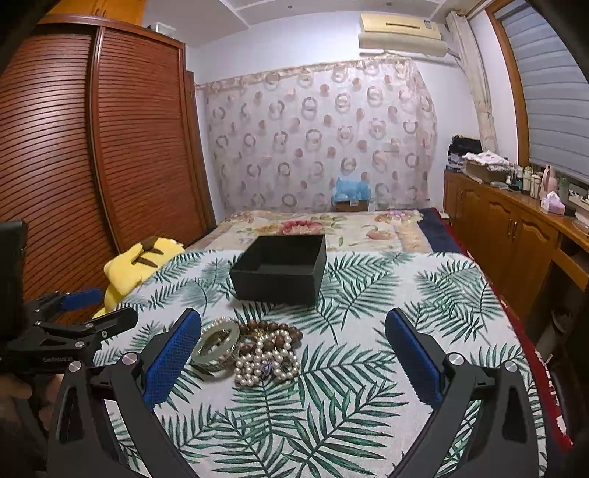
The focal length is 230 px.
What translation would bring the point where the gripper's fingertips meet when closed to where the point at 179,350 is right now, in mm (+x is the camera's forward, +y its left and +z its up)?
(-45, 52, -9)

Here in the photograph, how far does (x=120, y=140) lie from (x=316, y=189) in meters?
1.79

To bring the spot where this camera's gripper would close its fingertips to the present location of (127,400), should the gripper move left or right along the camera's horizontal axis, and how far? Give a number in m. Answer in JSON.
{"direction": "left", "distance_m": 0.051}

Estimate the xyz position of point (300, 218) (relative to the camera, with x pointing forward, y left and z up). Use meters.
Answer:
(1.503, -0.048, 0.194)

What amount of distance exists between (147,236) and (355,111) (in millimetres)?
1958

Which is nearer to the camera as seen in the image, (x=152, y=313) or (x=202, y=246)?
(x=152, y=313)

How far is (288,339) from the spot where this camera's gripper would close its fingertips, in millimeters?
124

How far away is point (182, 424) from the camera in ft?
0.53

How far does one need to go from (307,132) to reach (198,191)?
118.6cm

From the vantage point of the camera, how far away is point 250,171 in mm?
2226

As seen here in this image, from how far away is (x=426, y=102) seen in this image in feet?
5.01

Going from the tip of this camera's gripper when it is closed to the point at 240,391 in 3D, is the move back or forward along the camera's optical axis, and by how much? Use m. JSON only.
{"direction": "forward", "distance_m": 0.074}

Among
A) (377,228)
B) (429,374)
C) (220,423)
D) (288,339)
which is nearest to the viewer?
(429,374)

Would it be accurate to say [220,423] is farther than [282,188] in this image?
No

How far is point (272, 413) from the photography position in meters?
0.18

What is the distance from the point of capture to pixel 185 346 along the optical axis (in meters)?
0.09

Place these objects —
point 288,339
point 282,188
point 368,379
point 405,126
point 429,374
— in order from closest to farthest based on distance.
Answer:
point 429,374 < point 368,379 < point 288,339 < point 405,126 < point 282,188

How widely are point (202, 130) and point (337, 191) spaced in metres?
1.57

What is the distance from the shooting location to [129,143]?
79.3cm

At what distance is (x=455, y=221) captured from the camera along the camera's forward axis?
1.67 m

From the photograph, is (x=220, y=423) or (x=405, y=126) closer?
(x=220, y=423)

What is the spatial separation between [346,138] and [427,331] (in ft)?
6.76

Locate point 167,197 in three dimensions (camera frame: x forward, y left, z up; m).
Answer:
(1.119, 0.709, 0.285)

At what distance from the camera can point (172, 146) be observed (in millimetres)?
1115

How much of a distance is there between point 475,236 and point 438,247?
0.79m

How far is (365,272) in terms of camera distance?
37.6cm

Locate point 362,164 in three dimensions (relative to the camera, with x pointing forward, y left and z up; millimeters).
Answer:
(1996, -659, 799)
